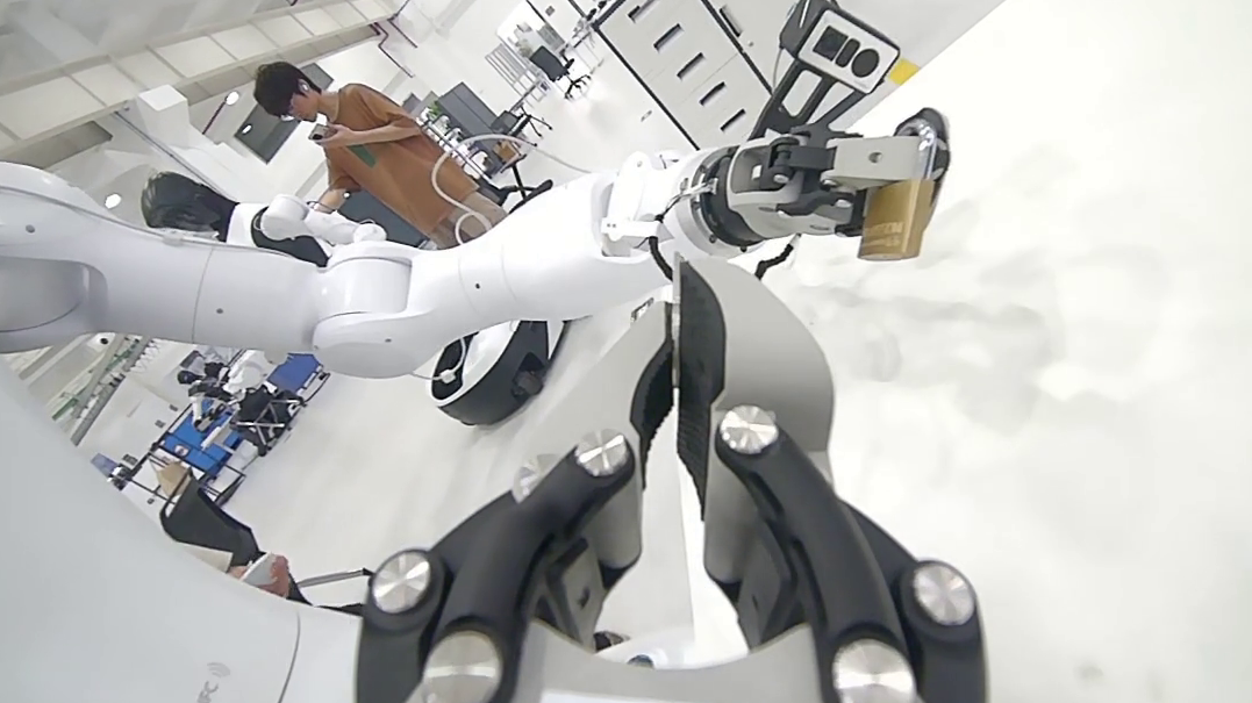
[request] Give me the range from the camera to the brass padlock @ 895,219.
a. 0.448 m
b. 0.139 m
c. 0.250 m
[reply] c
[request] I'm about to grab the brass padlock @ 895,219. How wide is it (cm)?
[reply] 2.8 cm
